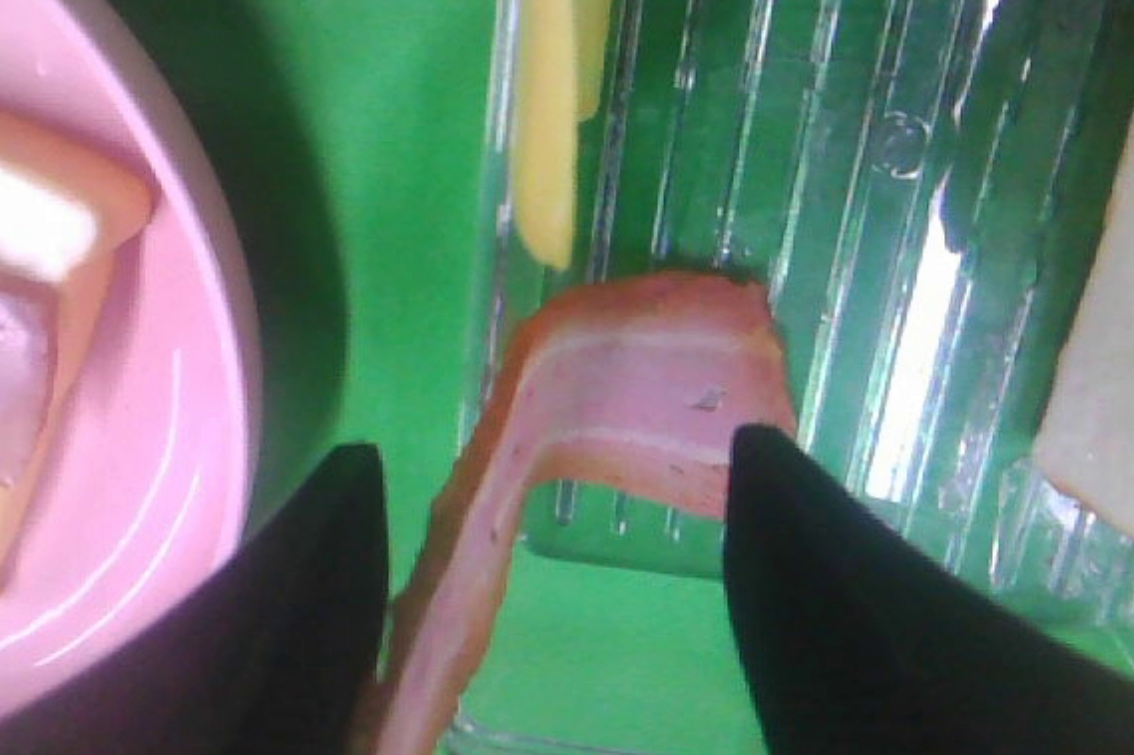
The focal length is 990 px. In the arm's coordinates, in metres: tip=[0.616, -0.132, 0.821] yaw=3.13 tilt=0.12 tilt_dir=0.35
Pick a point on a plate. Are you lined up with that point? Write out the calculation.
Plate: pixel (138, 504)
Where the gripper would land: (572, 293)
Gap right in the picture ≈ -0.087 m
Gap up in the picture ≈ -0.054 m
Picture right, in the arm's axes = (cos(yaw), sin(yaw)) = (cos(3.13), sin(3.13)) = (-1.000, 0.012)
Picture up, in the arm's axes = (-sin(yaw), cos(yaw)) = (-0.012, -1.000)
Move = gap right · picture right + gap up · picture up = -0.087 · (-1.000, 0.012) + (-0.054) · (-0.012, -1.000) = (0.088, 0.053) m
New position = tip + move = (0.616, -0.132) + (0.088, 0.053) = (0.704, -0.079) m
Length of the move = √(0.088² + 0.053²) = 0.103 m
Lined up (within 0.02 m)? 0.103 ≥ 0.02, so no
